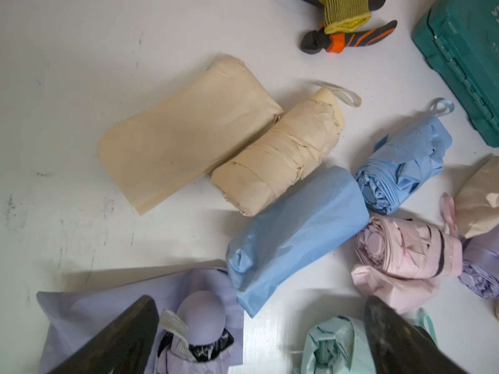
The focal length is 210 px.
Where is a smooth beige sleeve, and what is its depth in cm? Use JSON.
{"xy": [167, 145], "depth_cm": 21.8}
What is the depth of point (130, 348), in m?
0.078
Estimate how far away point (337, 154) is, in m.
0.275
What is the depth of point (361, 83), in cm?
30.1
